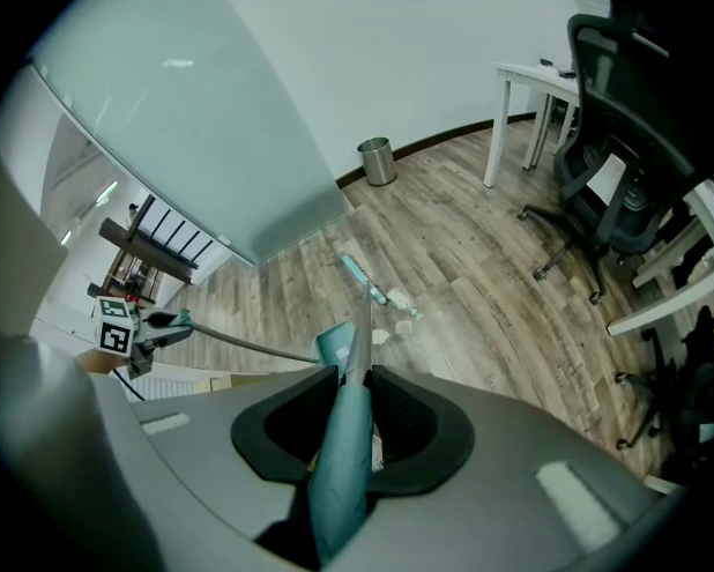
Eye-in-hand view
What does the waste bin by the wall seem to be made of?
Shiny metal
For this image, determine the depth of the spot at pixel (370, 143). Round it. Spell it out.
one hundred five centimetres
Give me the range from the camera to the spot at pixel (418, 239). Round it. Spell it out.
ninety-two centimetres
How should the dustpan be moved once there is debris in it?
By its handle, keeping it level
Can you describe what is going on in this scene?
A gripper holds a teal-handled tool pointing down toward a wood-look floor, where a broom head and some scraps lie near a teal dustpan. Another gripper with black-and-white square markers is at the left, by the dustpan's long handle. The room also has a frosted panel, a waste bin by the wall, white desks and black office chairs.
